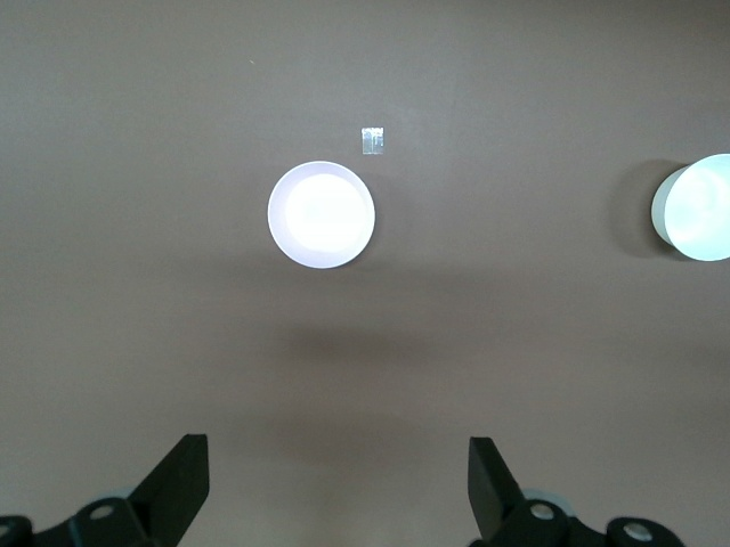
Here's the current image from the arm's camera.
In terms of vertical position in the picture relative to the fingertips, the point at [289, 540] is further down.
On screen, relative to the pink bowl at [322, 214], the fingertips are lower.
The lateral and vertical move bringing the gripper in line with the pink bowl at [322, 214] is 4.7 centimetres left and 10.6 centimetres up.
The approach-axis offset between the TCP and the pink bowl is 38.5 centimetres.
